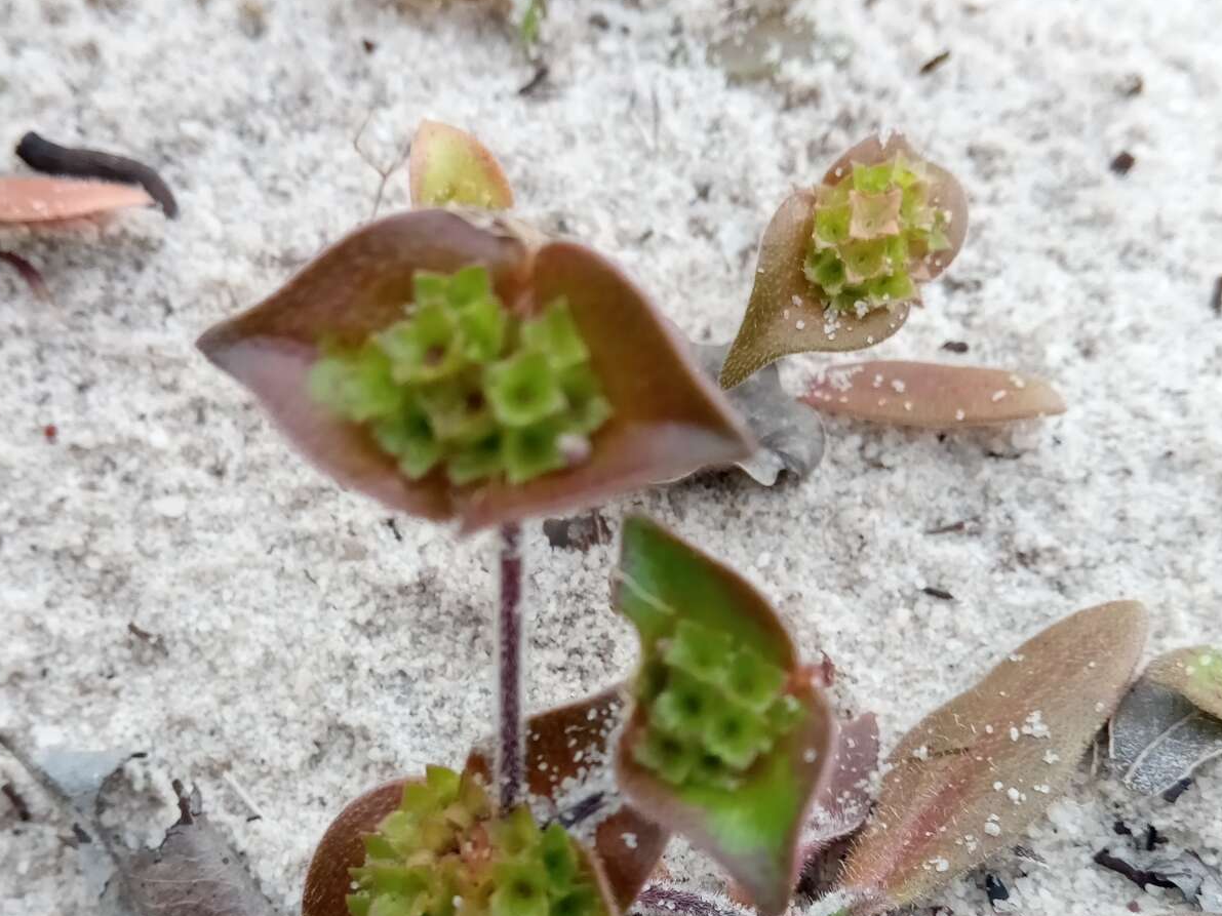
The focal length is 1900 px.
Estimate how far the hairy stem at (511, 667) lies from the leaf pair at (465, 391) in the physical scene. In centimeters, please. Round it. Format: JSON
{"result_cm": 2}
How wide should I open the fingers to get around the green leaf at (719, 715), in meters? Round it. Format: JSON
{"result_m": 0.01}
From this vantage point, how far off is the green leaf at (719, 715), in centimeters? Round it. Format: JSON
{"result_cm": 11}
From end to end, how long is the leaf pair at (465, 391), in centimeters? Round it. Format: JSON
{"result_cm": 3}
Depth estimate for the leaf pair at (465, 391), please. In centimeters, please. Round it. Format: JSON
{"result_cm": 11}
